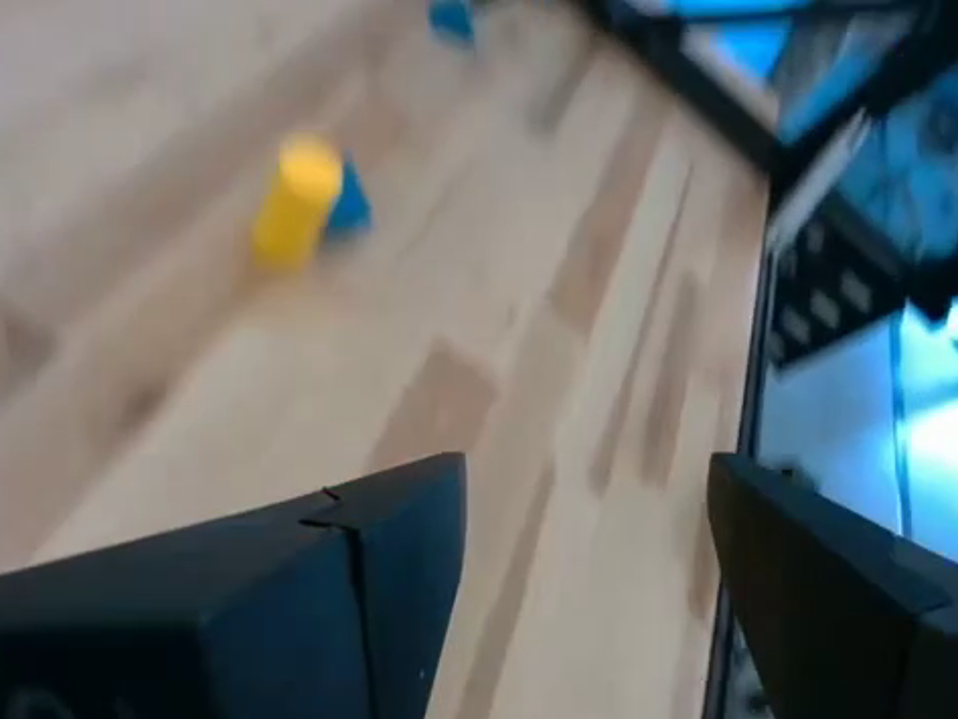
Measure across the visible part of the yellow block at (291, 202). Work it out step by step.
Physical span ≈ 2.9 cm
Opposite edges: (267, 194), (328, 216)
Apparent span = √((328 - 267)² + (216 - 194)²) = 65 px
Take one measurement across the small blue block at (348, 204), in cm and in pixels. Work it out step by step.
Physical span ≈ 4.1 cm
Opposite edges: (348, 161), (348, 231)
Apparent span = 231 - 161 = 70 px
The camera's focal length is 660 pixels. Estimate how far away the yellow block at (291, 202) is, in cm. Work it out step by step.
Distance = focal length × physical span / apparent span = 660 × 2.9 / 65 = 29.4 cm
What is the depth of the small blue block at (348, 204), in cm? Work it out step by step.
Distance = focal length × physical span / apparent span = 660 × 4.1 / 70 = 38.7 cm
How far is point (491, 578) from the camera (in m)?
0.33
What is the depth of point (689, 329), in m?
0.52
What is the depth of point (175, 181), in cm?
32.9
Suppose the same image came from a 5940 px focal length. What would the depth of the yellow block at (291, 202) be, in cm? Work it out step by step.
Distance = focal length × physical span / apparent span = 5940 × 2.9 / 65 = 265.0 cm
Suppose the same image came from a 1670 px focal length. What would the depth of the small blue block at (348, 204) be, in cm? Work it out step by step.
Distance = focal length × physical span / apparent span = 1670 × 4.1 / 70 = 97.8 cm
